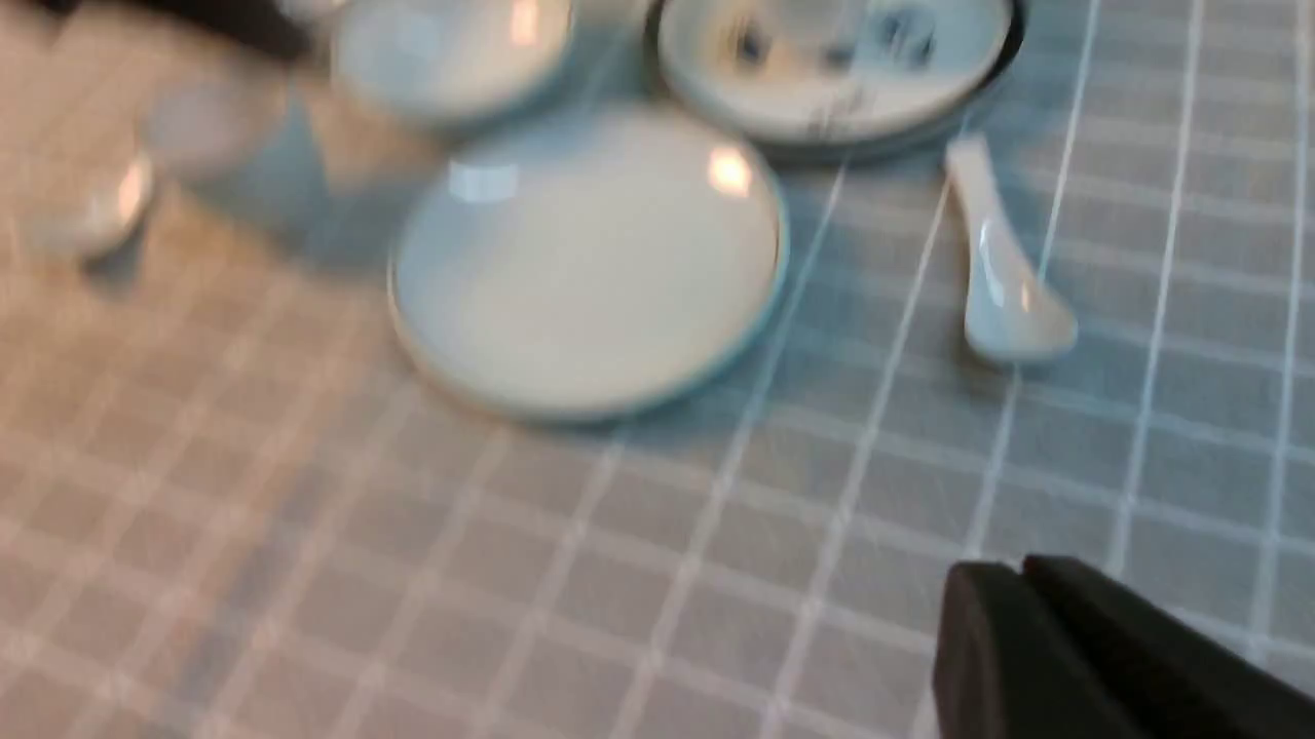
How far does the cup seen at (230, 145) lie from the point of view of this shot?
43.5 centimeters
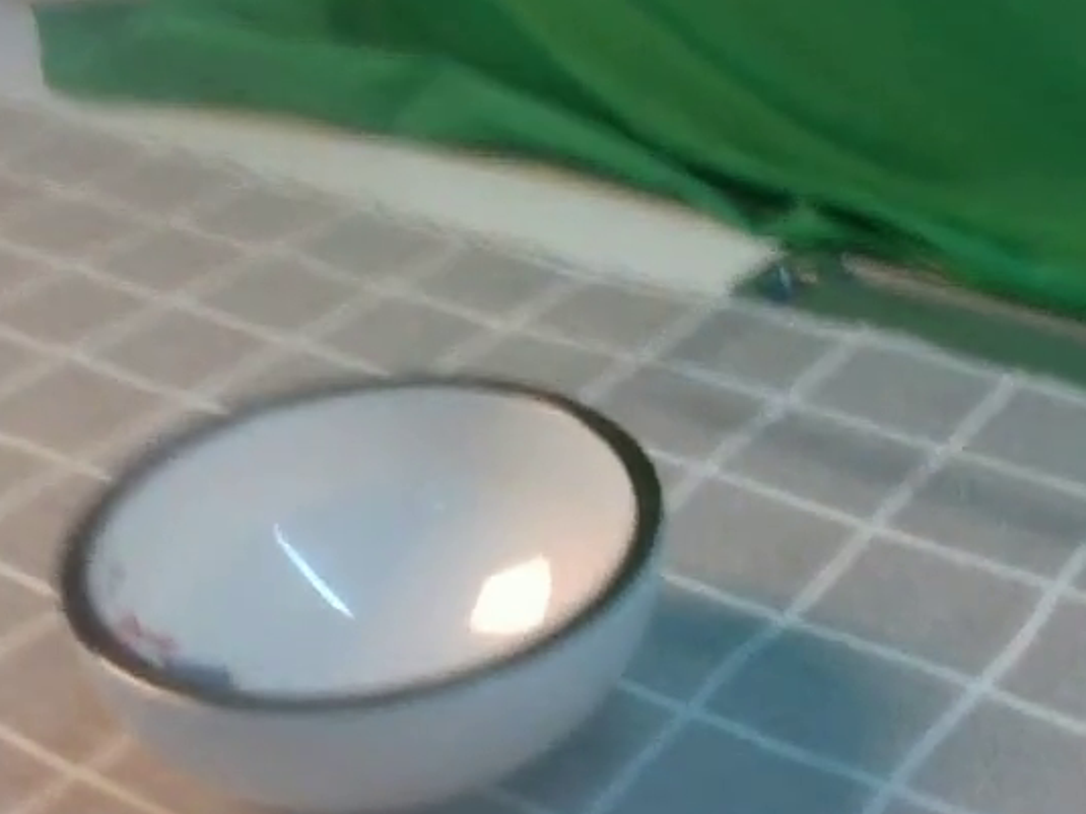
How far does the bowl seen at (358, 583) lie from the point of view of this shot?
38.2 centimeters
